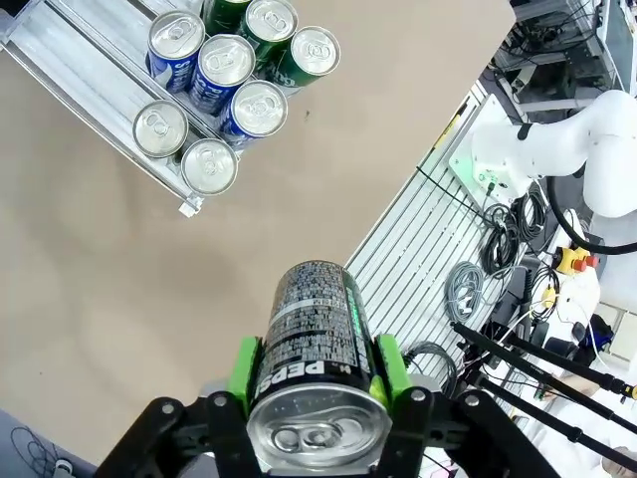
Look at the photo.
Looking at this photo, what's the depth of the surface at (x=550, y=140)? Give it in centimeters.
58.7 centimeters
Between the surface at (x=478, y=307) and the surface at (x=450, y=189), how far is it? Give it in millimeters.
307 millimeters
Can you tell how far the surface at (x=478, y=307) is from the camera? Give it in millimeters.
834 millimeters
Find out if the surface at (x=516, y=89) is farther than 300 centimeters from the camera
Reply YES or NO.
NO
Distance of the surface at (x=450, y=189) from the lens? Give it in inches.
30.4 inches
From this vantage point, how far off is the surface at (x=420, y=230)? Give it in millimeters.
752 millimeters
